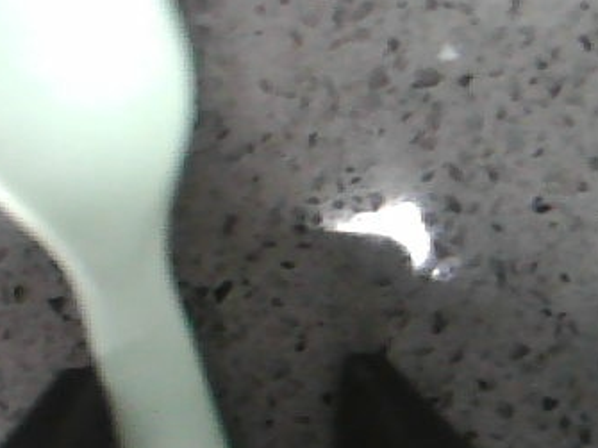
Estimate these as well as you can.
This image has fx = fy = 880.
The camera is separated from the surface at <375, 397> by 106 millimeters.
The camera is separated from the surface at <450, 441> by 97 millimeters.
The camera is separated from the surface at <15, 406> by 117 millimeters.
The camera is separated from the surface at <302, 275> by 116 millimeters.
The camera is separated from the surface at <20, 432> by 95 millimeters.
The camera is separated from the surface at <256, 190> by 112 millimeters.
